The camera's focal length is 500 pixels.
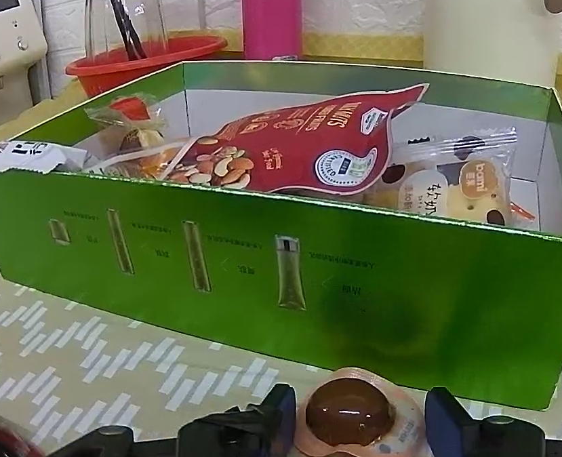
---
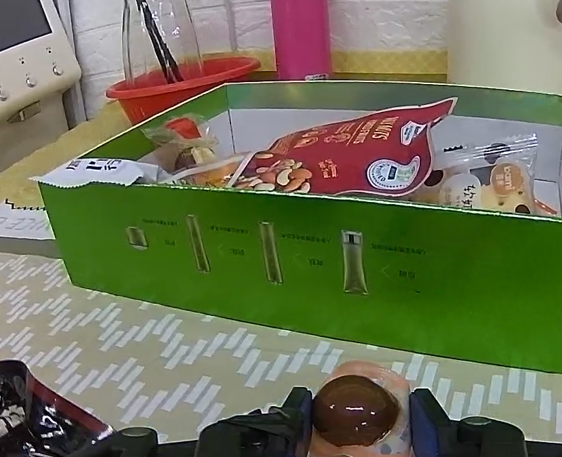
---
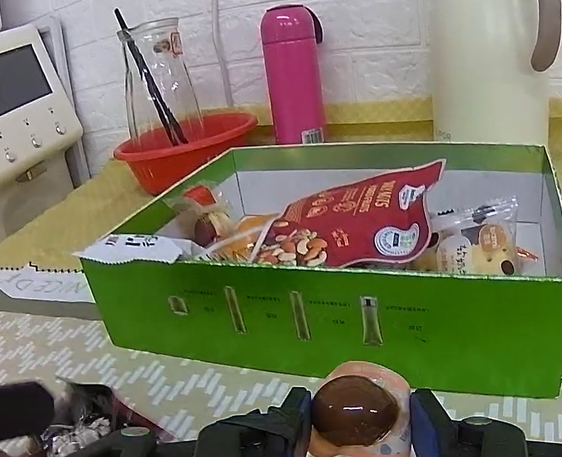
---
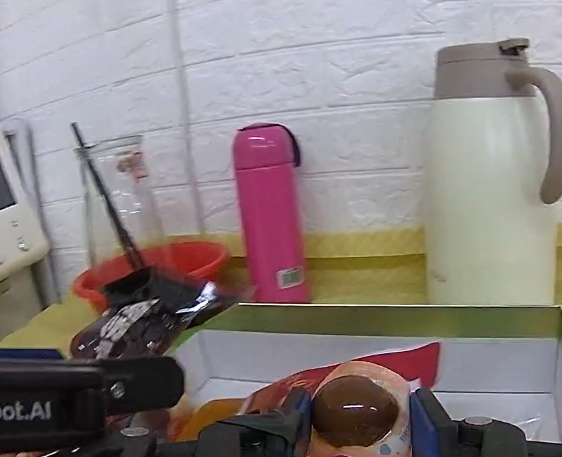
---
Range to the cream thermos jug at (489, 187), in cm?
41.2 centimeters
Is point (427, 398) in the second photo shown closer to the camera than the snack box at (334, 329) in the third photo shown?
yes
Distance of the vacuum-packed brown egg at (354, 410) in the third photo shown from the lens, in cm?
13.1 centimeters
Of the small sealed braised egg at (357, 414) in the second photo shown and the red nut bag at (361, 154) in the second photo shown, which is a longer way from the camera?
the red nut bag
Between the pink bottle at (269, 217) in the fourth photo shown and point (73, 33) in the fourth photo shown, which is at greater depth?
point (73, 33) in the fourth photo shown
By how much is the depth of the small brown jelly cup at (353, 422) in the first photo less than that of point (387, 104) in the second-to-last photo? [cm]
49.3 centimeters
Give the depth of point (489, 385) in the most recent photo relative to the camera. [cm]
32.0 centimeters
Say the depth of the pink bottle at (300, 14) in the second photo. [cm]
52.4 centimeters
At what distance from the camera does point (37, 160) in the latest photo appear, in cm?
73.7 centimeters
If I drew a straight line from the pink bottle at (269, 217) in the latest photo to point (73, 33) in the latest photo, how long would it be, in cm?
42.8 centimeters
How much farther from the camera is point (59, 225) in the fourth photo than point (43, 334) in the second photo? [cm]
49.5 centimeters
